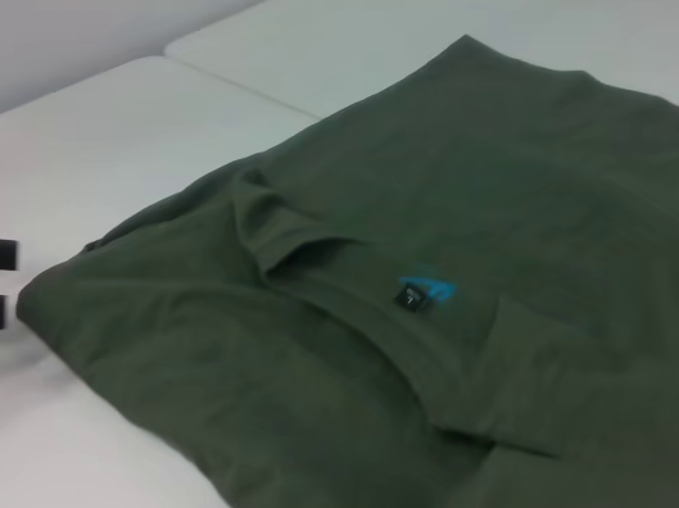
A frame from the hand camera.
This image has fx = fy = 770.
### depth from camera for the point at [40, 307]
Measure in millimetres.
489 millimetres

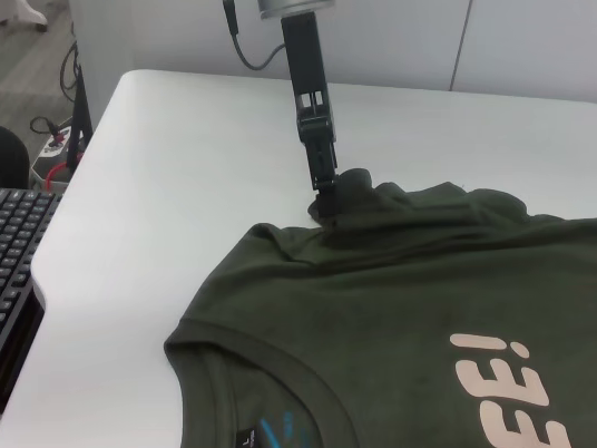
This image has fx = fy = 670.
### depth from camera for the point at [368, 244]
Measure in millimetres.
507 millimetres

